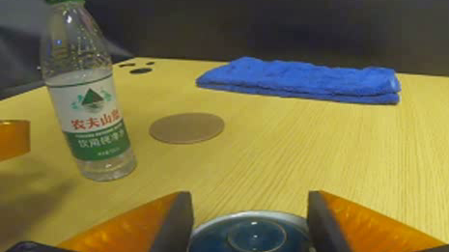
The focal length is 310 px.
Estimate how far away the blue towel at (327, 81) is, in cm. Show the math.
Actual size ~ 36.7 cm
Opposite edges: (205, 72), (399, 87)
Size in the image = sqrt((399 - 205)**2 + (87 - 72)**2) = 195 px
Depth = focal length * actual size / size in the image = 310 * 36.7 / 195 = 58.3 cm
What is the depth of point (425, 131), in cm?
37.3
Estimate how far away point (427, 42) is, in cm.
56.2
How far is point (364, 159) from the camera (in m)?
0.326
